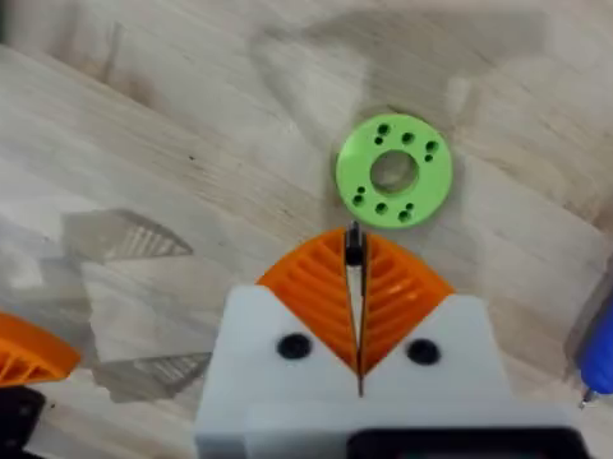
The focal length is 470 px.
Which is nearer in depth, the spot at (116,421) or the spot at (529,161)? Answer in a sentence. -> Depth-wise, of the spot at (116,421) and the spot at (529,161), the nearer is the spot at (529,161).
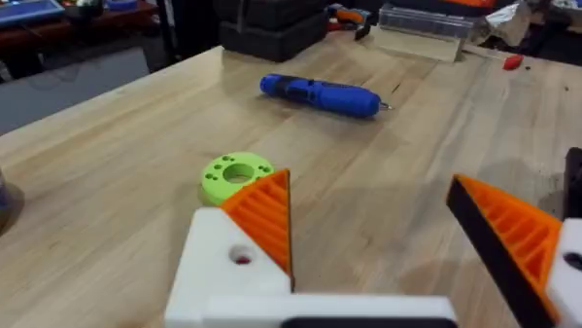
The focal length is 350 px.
Which is nearer in depth, the spot at (22,14) or the spot at (505,252)? Answer in a sentence. -> Depth-wise, of the spot at (22,14) and the spot at (505,252), the nearer is the spot at (505,252).
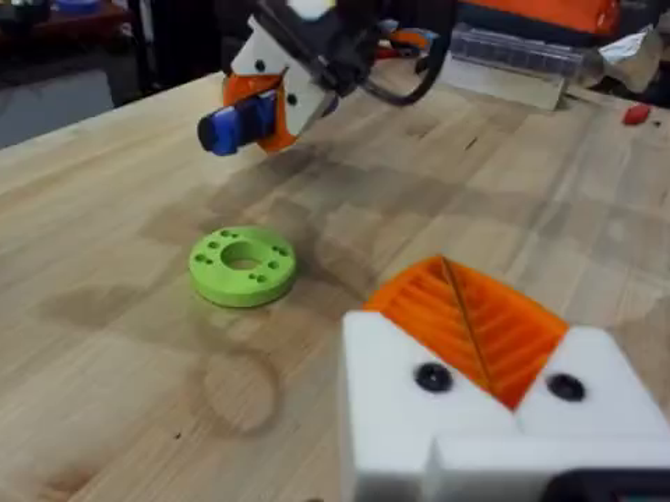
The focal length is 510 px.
Which is nearer in depth, the spot at (539,56) or the spot at (3,195)? Answer in a sentence. -> Depth-wise, of the spot at (539,56) and the spot at (3,195), the nearer is the spot at (3,195).
